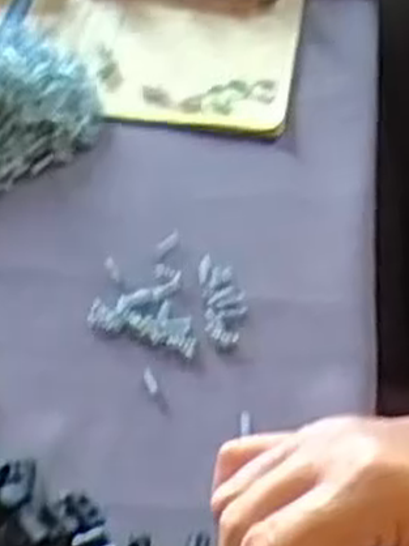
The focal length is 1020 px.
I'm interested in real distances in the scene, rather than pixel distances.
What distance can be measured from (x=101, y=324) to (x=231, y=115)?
0.536 ft

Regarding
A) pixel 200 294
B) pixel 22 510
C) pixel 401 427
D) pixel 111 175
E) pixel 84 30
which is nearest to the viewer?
pixel 401 427

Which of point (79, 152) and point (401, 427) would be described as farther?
point (79, 152)

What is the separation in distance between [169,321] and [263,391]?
55mm

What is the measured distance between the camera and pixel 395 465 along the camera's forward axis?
0.33m

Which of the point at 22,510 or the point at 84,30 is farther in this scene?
the point at 84,30

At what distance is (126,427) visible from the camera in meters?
0.44

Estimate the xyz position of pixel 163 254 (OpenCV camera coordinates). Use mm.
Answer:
(-20, -9, 508)

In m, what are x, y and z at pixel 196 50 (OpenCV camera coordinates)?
(-0.005, -0.133, 0.612)

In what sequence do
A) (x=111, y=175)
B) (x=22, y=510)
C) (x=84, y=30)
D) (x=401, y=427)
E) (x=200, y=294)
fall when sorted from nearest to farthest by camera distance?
(x=401, y=427), (x=22, y=510), (x=200, y=294), (x=111, y=175), (x=84, y=30)

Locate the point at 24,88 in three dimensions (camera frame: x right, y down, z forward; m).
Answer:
(-0.099, -0.101, 0.559)

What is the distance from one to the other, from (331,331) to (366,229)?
71mm

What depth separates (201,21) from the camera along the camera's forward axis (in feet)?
2.09

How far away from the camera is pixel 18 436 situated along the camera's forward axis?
43.4 cm

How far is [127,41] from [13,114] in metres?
0.10

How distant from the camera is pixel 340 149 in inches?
22.18

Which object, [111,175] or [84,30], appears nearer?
[111,175]

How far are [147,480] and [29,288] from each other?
0.393 ft

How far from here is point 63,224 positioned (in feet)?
1.71

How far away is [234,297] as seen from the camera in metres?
0.49

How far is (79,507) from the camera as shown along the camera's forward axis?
0.41 m

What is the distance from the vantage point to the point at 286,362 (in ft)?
1.55

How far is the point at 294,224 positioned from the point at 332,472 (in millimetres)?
209
